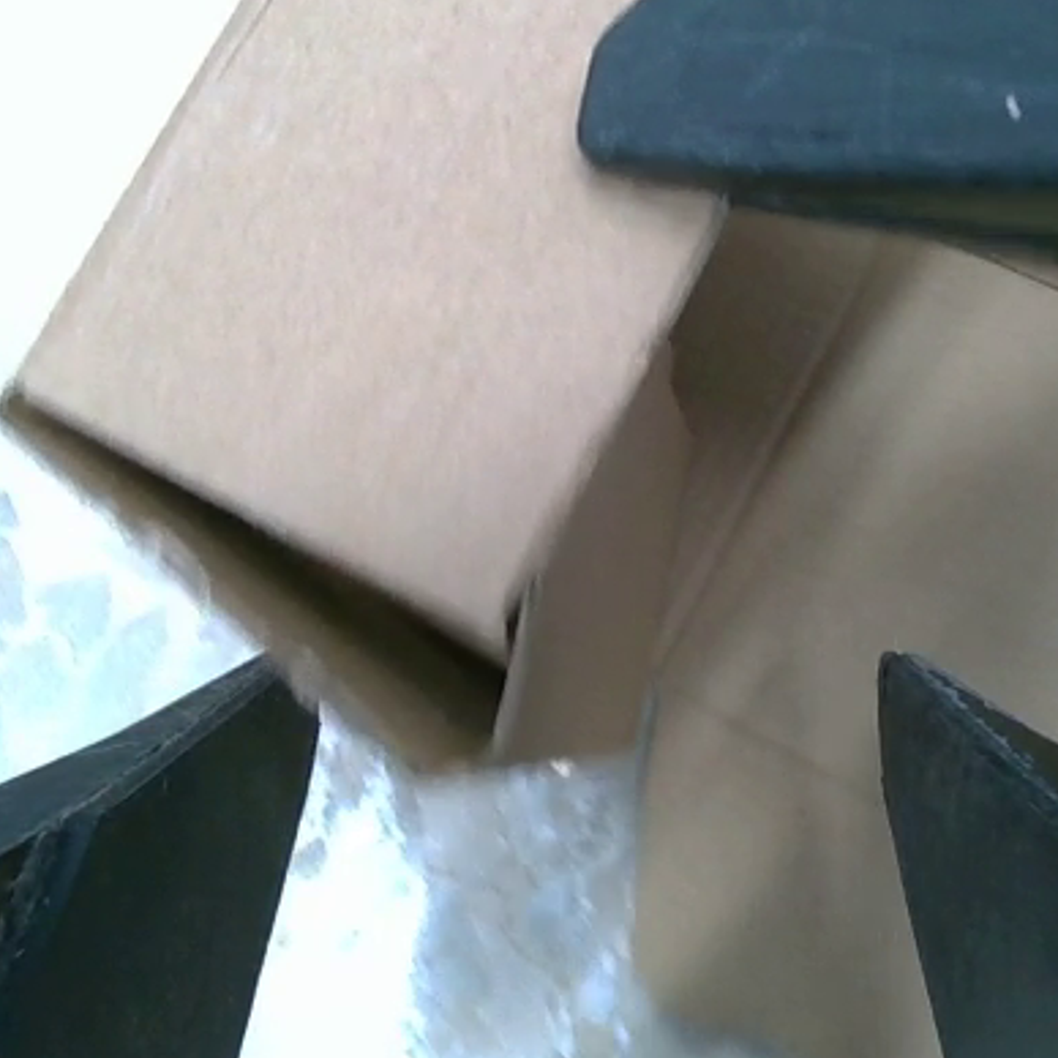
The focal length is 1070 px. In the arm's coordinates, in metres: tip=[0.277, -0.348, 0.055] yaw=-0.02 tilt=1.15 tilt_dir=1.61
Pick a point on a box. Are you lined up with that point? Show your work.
Box: at (372, 355)
Where the gripper would land if it went straight down: (594, 677)
Gap right in the picture ≈ -0.010 m
Gap up in the picture ≈ 0.021 m
Picture right, in the arm's axes = (cos(yaw), sin(yaw)) = (cos(-0.02), sin(-0.02)) = (1.000, -0.020)
Picture up, in the arm's axes = (-sin(yaw), cos(yaw)) = (0.020, 1.000)
Move = gap right × picture right + gap up × picture up = -0.010 × (1.000, -0.020) + 0.021 × (0.020, 1.000) = (-0.010, 0.021) m
Target = tip + move = (0.277, -0.348) + (-0.010, 0.021) = (0.267, -0.327) m
Distance to move = √((-0.010)² + 0.021²) = 0.023 m
Lined up (within 0.02 m)? 0.023 ≥ 0.02, so no
